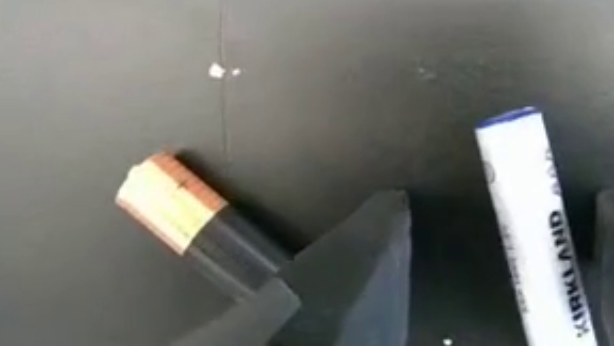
how far apart the white battery at (538, 255) and the spot at (214, 265)
A rough figure will do.
Answer: roughly 0.05 m
Compute the depth of the spot at (182, 278) in camera coordinates. A rough figure will do.
Answer: The camera is 0.12 m from the spot at (182, 278).
The white battery at (538, 255) — depth? A rough figure will do.
Answer: Somewhere near 0.10 m.
Quick sanity check: the spot at (544, 291) more than 0.2 m out from the camera?
Answer: no
Depth estimate for the spot at (60, 321), please. A rough figure will do.
Answer: The spot at (60, 321) sits about 0.13 m away.
How far is the spot at (207, 58) from where the picture was taken? A rough figure will do.
Answer: The camera is 0.12 m from the spot at (207, 58).
